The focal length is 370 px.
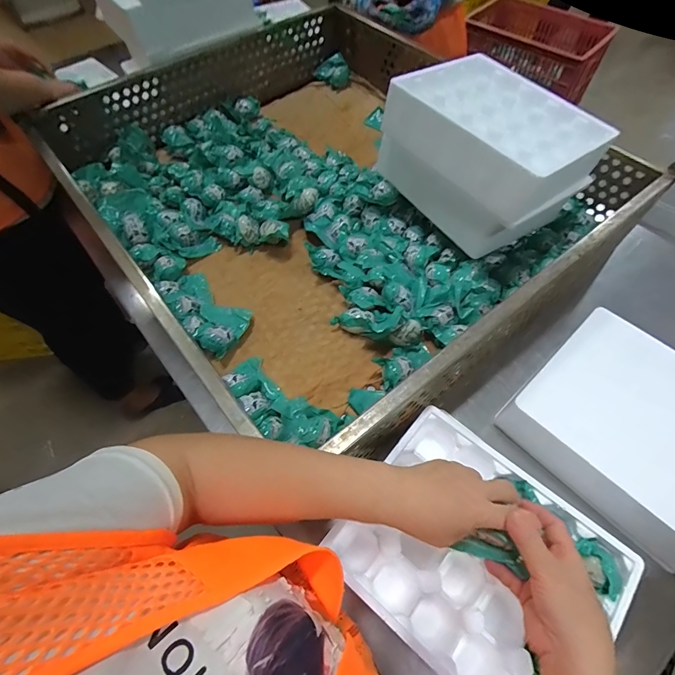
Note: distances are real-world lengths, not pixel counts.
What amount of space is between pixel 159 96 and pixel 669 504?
3.682ft

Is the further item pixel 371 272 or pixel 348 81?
pixel 348 81

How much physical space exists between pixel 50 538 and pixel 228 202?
0.69 m

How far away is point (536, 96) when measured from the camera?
66.0 centimetres

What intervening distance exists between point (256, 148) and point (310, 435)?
25.20 inches

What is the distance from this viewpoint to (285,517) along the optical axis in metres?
0.31

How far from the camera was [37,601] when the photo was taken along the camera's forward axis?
0.16m

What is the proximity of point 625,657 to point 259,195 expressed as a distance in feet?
3.03

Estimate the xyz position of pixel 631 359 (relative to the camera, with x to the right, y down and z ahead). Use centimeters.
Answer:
(41.7, 3.3, 53.2)

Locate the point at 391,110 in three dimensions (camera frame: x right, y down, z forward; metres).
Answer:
(0.087, -0.366, 0.630)

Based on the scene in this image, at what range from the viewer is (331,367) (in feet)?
2.01

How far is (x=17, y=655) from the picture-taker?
15.1 centimetres

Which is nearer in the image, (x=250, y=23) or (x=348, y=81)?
(x=250, y=23)

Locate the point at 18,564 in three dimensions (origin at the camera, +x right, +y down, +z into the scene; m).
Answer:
(-0.156, 0.111, 0.177)

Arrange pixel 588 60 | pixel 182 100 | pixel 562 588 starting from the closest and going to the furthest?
pixel 562 588 < pixel 182 100 < pixel 588 60

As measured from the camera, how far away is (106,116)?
754 millimetres

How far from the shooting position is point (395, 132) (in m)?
0.67

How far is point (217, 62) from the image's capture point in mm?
863

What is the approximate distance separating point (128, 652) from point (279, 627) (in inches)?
3.20

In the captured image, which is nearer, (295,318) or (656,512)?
(656,512)

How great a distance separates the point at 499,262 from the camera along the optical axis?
68.1 centimetres

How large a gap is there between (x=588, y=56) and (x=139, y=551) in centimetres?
176.7

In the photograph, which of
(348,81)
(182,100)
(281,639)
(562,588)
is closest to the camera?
(281,639)
